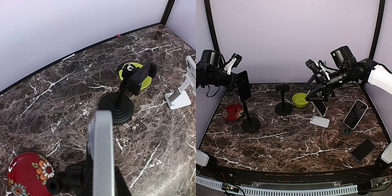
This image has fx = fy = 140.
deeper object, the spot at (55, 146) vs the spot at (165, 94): The spot at (165, 94).
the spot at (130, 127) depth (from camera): 41.9 cm.
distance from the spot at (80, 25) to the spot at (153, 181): 60.0 cm.
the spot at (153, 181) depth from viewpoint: 33.6 cm.
